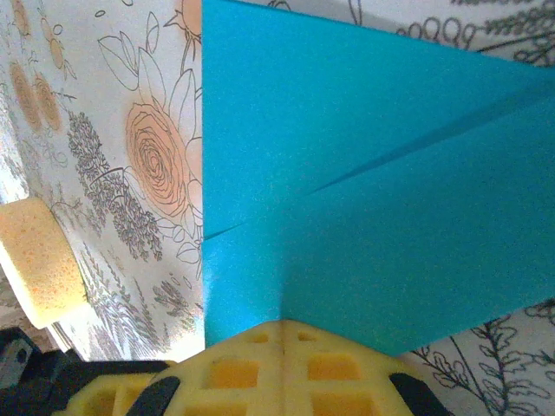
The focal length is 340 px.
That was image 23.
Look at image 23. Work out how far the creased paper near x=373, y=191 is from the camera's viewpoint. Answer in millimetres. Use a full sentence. The camera is separated from the creased paper near x=373, y=191 by 61 millimetres.
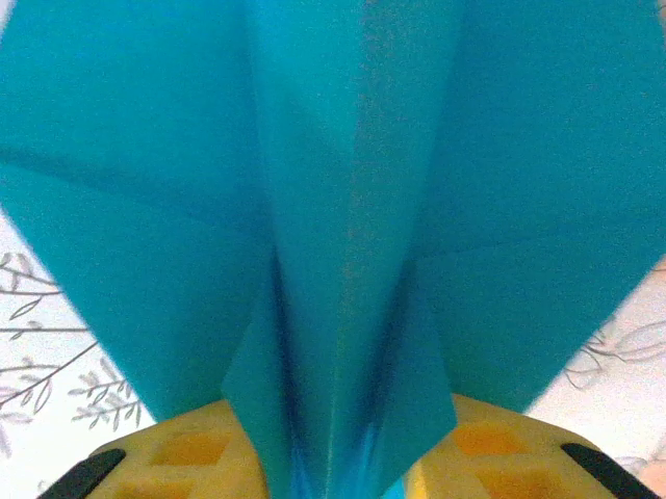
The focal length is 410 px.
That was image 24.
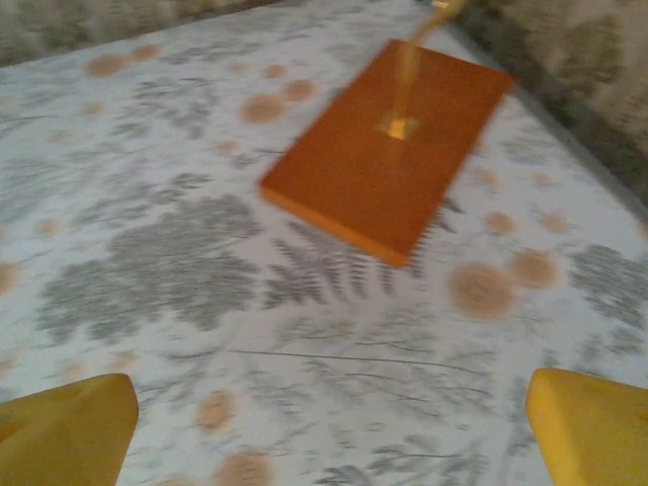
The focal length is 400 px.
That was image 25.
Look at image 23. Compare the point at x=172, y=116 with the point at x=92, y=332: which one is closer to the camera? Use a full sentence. Of the point at x=92, y=332 and the point at x=172, y=116, the one nearer the lens is the point at x=172, y=116.
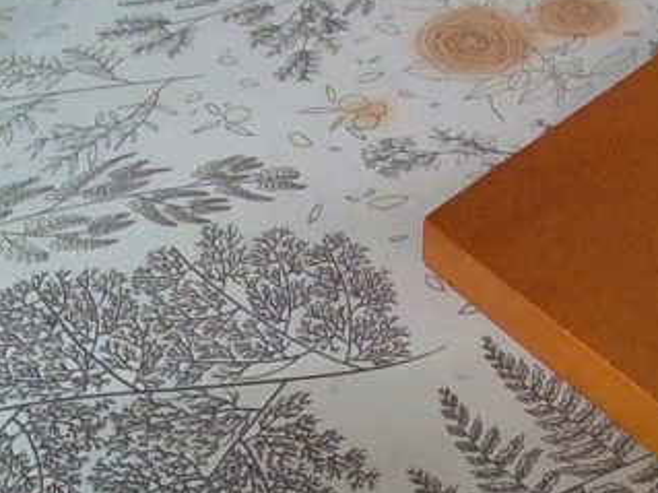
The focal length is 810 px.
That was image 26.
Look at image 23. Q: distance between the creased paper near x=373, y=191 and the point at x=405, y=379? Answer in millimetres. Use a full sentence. The segment joining the creased paper near x=373, y=191 and the point at x=405, y=379 has a length of 34 millimetres.
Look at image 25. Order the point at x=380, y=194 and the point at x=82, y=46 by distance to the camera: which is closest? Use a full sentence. Looking at the point at x=380, y=194 and the point at x=82, y=46, what sits nearer the lens is the point at x=380, y=194.
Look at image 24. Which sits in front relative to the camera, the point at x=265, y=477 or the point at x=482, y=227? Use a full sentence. In the comparison between the point at x=265, y=477 and the point at x=482, y=227, the closer to the camera is the point at x=265, y=477.
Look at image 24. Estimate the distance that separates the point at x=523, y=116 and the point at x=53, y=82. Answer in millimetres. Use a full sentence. The segment joining the point at x=523, y=116 and the point at x=53, y=82 has a length of 106 millimetres.
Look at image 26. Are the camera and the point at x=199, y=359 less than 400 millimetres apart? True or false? true
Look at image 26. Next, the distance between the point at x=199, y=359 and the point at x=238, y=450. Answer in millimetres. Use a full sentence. The vector from the point at x=199, y=359 to the point at x=238, y=450 has a length of 28 millimetres.
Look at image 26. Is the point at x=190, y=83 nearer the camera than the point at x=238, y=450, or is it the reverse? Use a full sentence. Looking at the point at x=190, y=83 and the point at x=238, y=450, the camera sits closer to the point at x=238, y=450.
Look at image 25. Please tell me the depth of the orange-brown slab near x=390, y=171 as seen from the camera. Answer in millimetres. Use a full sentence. The camera depth at the orange-brown slab near x=390, y=171 is 287 millimetres.
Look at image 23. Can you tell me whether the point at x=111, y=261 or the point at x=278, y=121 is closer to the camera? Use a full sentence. Of the point at x=111, y=261 and the point at x=278, y=121, the lower depth value goes to the point at x=278, y=121.
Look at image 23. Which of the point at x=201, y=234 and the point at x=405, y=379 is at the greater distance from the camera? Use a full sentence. Between the point at x=405, y=379 and the point at x=201, y=234, the one that lies farther from the camera is the point at x=201, y=234.
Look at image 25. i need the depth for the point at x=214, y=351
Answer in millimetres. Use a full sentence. Looking through the camera, the point at x=214, y=351 is about 238 millimetres away.
